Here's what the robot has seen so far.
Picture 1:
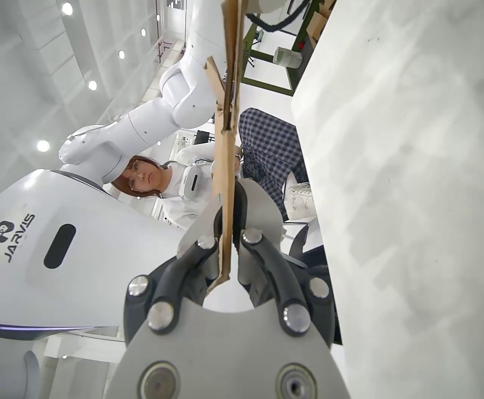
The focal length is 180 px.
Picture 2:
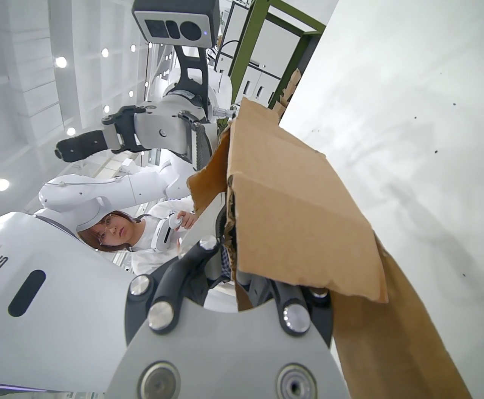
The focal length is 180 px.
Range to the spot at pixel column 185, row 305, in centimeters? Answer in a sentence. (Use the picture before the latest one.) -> It's about 6.1 cm away.
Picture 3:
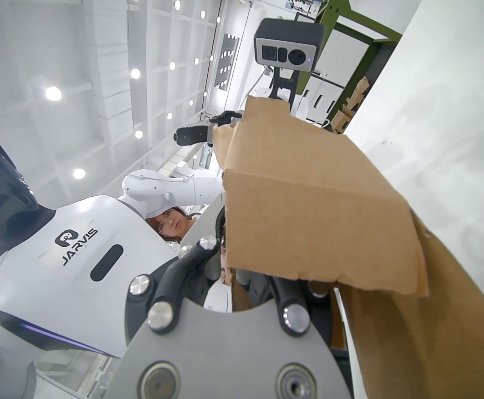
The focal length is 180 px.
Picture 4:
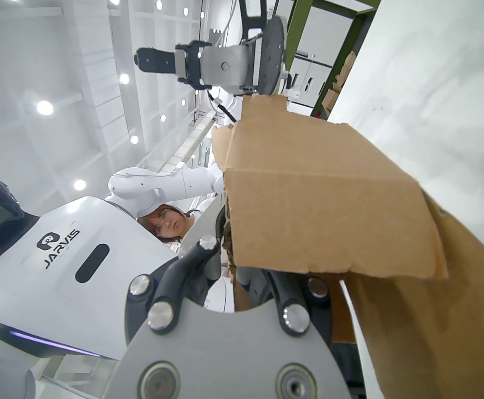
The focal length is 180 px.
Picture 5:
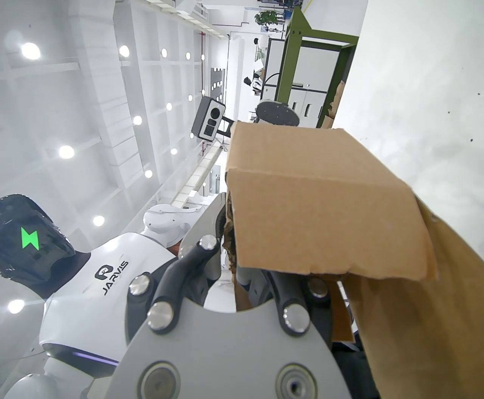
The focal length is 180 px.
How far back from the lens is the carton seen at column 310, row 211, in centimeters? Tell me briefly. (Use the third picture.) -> Roughly 6.9 cm.
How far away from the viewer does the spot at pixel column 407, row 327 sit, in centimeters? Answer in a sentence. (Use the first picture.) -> The camera is 17.3 cm from the spot at pixel column 407, row 327.
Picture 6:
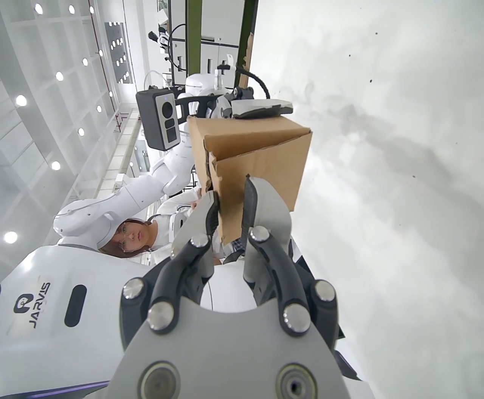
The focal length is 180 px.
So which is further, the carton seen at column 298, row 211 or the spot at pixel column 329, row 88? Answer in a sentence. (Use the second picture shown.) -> The spot at pixel column 329, row 88 sits farther back.
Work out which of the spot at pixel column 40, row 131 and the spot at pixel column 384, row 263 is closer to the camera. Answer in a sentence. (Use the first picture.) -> The spot at pixel column 384, row 263 is closest.
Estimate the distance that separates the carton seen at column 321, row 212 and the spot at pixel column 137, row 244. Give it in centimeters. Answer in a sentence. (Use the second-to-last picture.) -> That's roughly 47.7 cm.
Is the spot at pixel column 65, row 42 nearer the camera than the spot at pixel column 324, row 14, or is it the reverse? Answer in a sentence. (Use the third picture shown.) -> I'd say the spot at pixel column 324, row 14.
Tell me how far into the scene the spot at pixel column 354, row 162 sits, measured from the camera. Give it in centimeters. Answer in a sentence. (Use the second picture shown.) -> The camera is 27.8 cm from the spot at pixel column 354, row 162.
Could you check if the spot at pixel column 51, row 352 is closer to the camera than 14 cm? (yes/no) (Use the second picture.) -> no
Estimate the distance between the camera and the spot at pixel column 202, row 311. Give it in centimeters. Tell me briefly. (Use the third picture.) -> About 6.0 cm.
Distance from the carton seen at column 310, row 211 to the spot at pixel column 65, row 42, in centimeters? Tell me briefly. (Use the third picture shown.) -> About 450.5 cm, straight-line.
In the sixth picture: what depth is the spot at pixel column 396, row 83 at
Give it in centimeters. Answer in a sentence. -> It's about 17.8 cm away.
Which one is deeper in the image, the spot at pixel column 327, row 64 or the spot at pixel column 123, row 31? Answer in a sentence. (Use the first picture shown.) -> That would be the spot at pixel column 123, row 31.
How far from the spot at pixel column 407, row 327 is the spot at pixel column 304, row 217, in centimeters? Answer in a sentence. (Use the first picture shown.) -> It comes to 44.1 cm.
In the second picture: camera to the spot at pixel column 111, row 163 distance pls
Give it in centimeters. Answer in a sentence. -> I'd say 487.0 cm.
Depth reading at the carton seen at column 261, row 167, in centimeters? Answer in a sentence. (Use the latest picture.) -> It's about 14.0 cm away.
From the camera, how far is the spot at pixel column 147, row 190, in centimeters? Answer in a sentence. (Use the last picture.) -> The depth is 52.9 cm.
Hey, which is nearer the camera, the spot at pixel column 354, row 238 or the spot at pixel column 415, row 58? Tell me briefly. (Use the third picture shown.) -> Should be the spot at pixel column 354, row 238.
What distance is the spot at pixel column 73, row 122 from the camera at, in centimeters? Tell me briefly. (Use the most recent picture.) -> Close to 418.5 cm.
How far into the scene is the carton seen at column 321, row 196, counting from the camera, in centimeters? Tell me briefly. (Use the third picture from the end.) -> About 6.5 cm from the camera.
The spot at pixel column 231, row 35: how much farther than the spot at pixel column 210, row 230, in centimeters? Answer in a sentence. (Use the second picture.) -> Depth difference is 109.4 cm.
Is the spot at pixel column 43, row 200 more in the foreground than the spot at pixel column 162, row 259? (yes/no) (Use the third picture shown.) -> no
